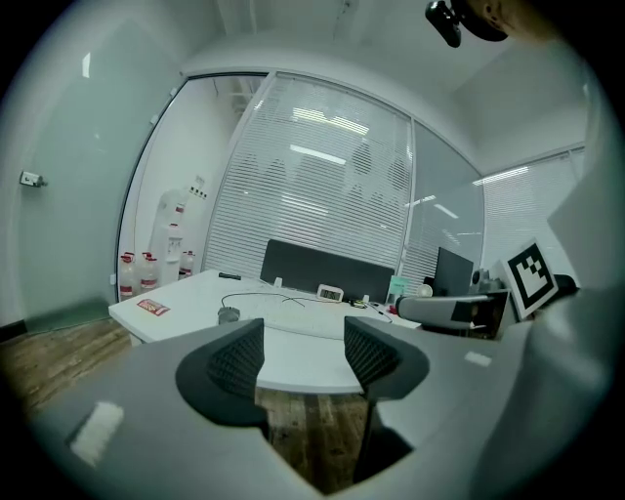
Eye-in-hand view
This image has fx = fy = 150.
Work out how far the mouse at pixel [229, 313] is from the camera's viewpoint. Use cm.
35.0 centimeters.
Is the spot at pixel [249, 242] nearer than 37 centimeters to the camera or not?
No.
camera to the spot at pixel [193, 142] distance pls
Use cm.
151.1 centimeters.
Give the 3D distance separating the spot at pixel [272, 230] and the mouse at pixel [229, 313]. Use cm.
54.8 centimeters.
